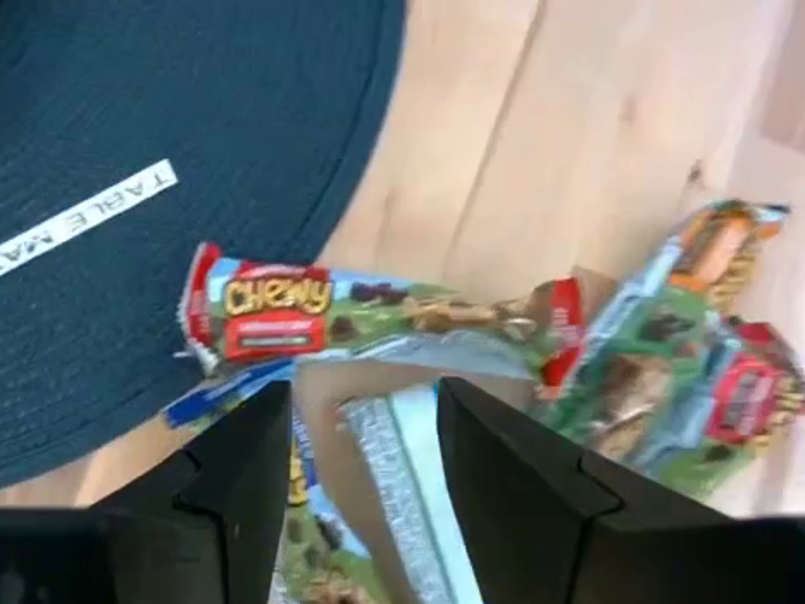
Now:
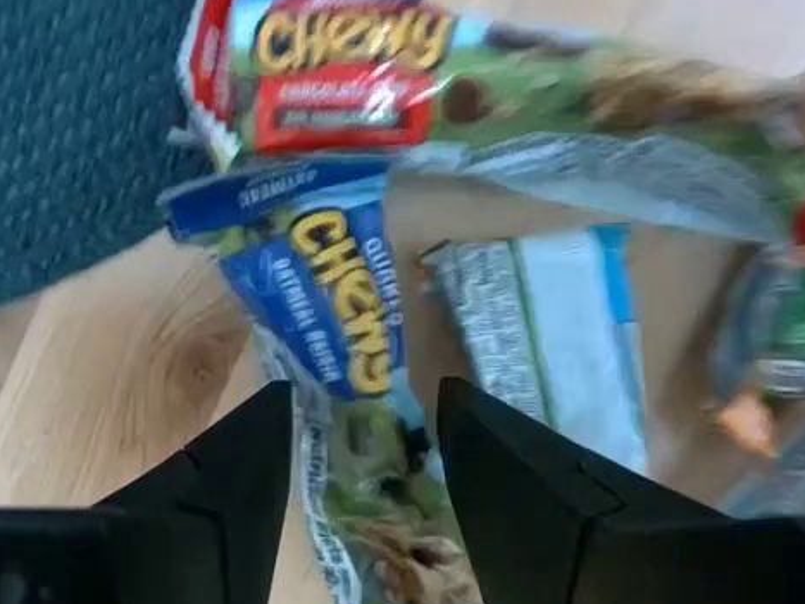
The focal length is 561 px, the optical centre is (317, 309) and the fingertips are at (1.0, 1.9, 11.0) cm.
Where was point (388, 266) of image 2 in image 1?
[300, 423]
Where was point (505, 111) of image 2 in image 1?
[365, 331]
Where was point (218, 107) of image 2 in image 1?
[204, 336]
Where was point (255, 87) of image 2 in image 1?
[225, 324]
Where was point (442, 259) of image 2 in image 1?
[348, 409]
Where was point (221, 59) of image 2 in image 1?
[203, 308]
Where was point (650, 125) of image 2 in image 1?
[451, 328]
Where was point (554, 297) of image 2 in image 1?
[415, 430]
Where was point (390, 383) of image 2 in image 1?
[307, 496]
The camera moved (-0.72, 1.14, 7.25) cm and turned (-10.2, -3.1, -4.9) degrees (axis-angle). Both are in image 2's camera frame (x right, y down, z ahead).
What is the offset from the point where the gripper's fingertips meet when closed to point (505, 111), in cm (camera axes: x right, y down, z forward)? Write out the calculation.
In image 1: (365, 331)
Lens distortion: small
With the camera's turn undone = (365, 331) rotated by (10.2, 3.1, 4.9) degrees = (399, 236)
Shift in y = 236 - 111 = 125 px
Pixels from centre = 236 - 309 = -73 px
Depth = (focal length * move down - pixels from centre * move ahead) / shift = (561 * 1.14 - (-73) * 7.25) / 125 = (639.54 - (-529.25)) / 125 = 1168.79 / 125 = 9.4 cm
Right of the camera = (x - centre x) * depth / focal length = (505 - 317) * 9.4 / 561 = 3.2 cm
Down from the camera = (y - centre y) * depth / focal length = (111 - 309) * 9.4 / 561 = -3.3 cm
From the fingertips = (right, down, depth) - fingertips = (3.2, -3.3, 9.4) - (1.0, 1.9, 11.0) = (2.2, -5.2, -1.6) cm
Would closing now pinch that exact spot? no
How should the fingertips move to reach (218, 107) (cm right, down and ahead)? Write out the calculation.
In image 1: (204, 336)
Lens distortion: small
With the camera's turn undone = (204, 336) rotated by (10.2, 3.1, 4.9) degrees = (237, 228)
Shift in y = 228 - 107 = 121 px
Pixels from centre = 228 - 309 = -81 px
Depth = (focal length * move down - pixels from centre * move ahead) / shift = (561 * 1.14 - (-81) * 7.25) / 121 = (639.54 - (-587.25)) / 121 = 1226.79 / 121 = 10.1 cm
Right of the camera = (x - centre x) * depth / focal length = (218 - 317) * 10.1 / 561 = -1.8 cm
Down from the camera = (y - centre y) * depth / focal length = (107 - 309) * 10.1 / 561 = -3.6 cm
From the fingertips = (right, down, depth) - fingertips = (-1.8, -3.6, 10.1) - (1.0, 1.9, 11.0) = (-2.8, -5.5, -0.9) cm
Would closing now pinch that exact spot? no
